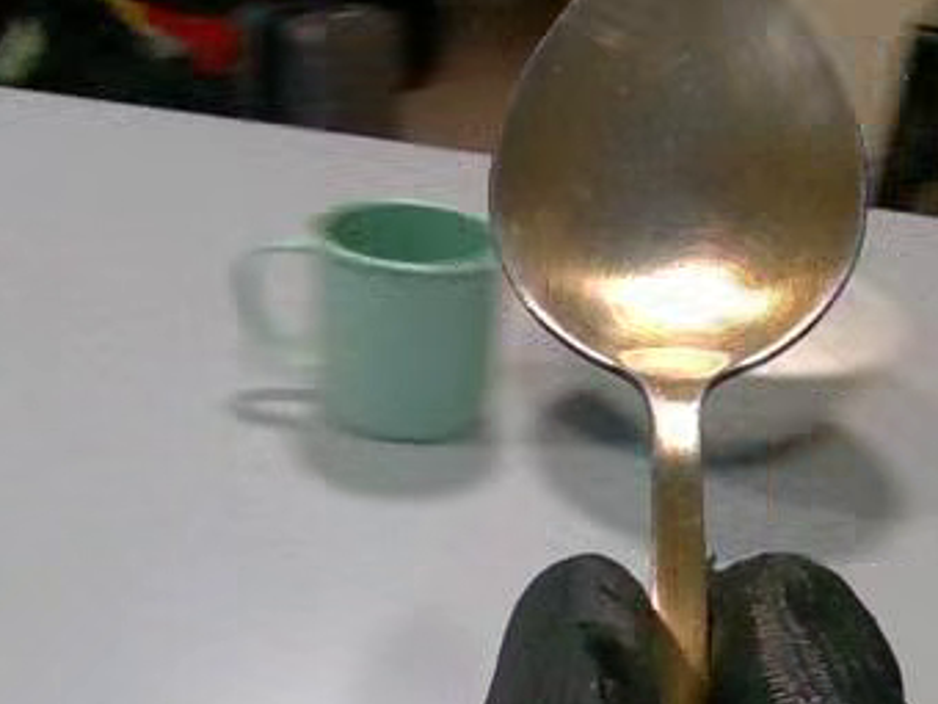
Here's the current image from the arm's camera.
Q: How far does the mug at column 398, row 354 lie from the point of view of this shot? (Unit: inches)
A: It's 17.0 in away.
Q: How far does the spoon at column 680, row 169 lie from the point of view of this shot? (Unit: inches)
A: It's 5.1 in away.
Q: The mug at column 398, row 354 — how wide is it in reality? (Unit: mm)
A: roughly 99 mm
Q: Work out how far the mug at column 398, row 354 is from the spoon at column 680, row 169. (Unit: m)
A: About 0.314 m.
